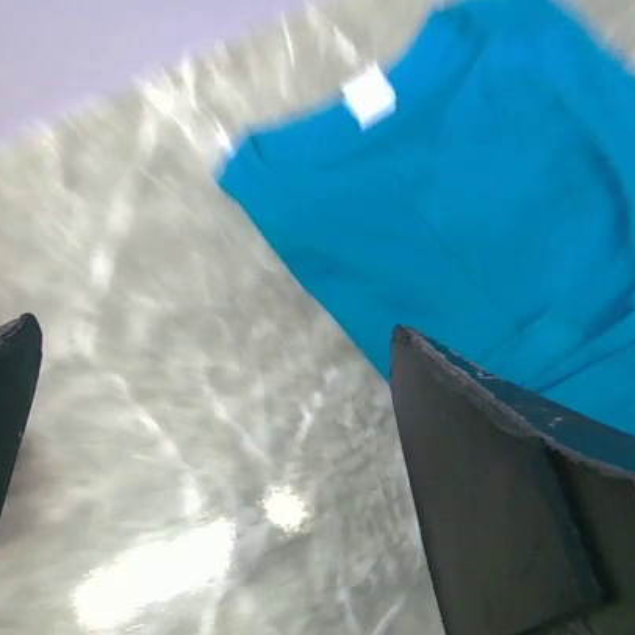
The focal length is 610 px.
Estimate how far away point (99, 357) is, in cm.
33.8
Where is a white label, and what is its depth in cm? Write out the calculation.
Location: (369, 96)
Opposite edges: (349, 110), (390, 83)
Apparent size = √((390 − 349)² + (110 − 83)²) = 49 px
True size ≈ 3.1 cm
Distance = focal length × true size ÷ apparent size = 610 × 3.1 ÷ 49 = 38.6 cm
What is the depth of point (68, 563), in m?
0.299
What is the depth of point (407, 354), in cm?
13.7
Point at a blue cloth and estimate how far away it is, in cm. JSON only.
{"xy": [537, 215], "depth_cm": 32.1}
